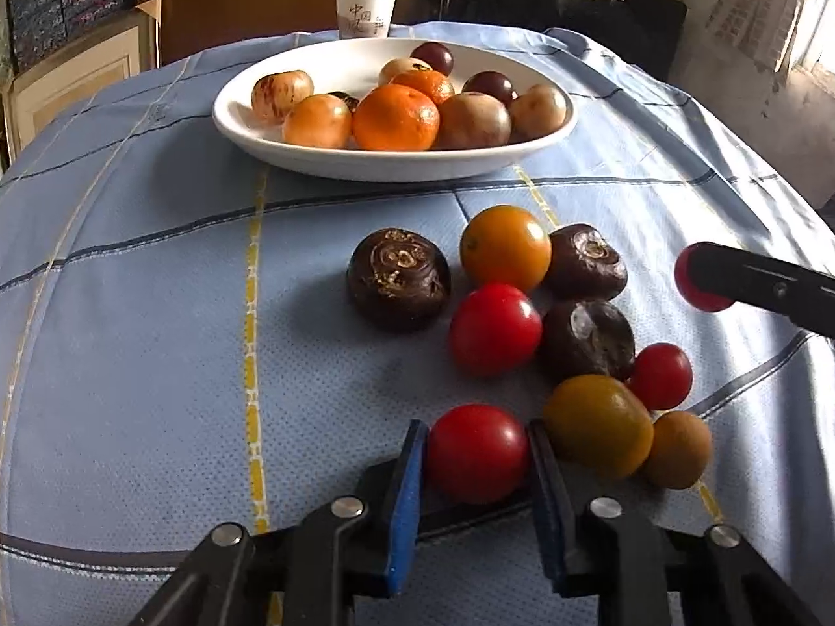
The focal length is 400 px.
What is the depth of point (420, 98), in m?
0.187
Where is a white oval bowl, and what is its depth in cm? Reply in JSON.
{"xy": [286, 148], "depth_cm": 16.0}
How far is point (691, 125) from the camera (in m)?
0.381
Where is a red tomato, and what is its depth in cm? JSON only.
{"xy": [477, 453], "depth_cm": 10.4}
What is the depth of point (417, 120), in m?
0.184
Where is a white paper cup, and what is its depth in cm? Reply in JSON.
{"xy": [365, 12], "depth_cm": 31.8}
